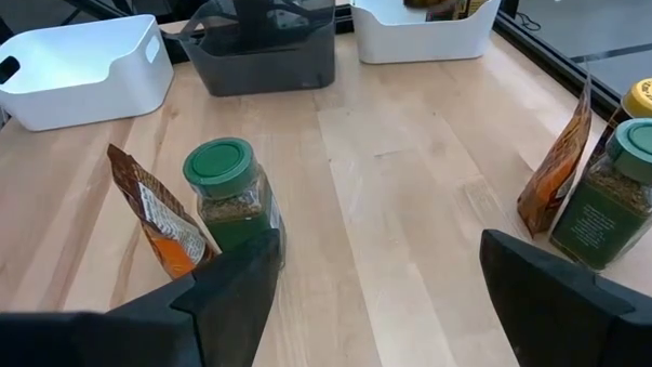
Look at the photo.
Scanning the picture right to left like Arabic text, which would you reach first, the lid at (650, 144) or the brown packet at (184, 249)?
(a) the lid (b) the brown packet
a
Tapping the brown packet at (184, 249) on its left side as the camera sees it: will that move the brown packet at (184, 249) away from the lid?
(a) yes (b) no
b
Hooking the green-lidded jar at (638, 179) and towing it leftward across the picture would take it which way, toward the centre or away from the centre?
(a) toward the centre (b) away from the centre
a
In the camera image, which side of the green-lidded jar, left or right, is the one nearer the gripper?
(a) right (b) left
b
